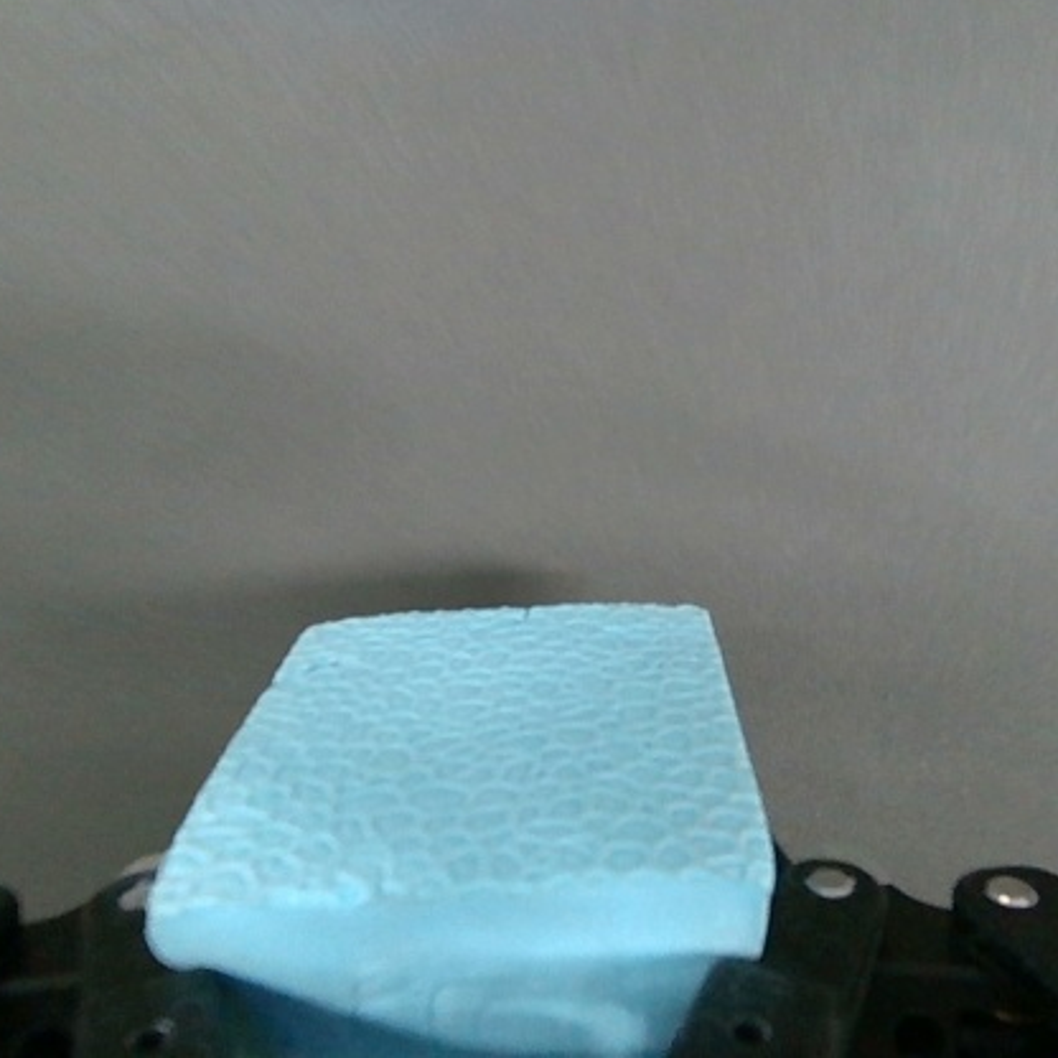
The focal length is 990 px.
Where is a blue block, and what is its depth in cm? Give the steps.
Position in the image: (479, 830)
Opposite edges: (179, 830), (766, 830)
Apparent size = 766 − 179 = 587 px
Actual size ≈ 6.1 cm
Distance from the camera = focal length × actual size / apparent size = 990 × 6.1 / 587 = 10.3 cm
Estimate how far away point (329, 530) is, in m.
0.176
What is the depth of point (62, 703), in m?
0.179
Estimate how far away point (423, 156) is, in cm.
16.6
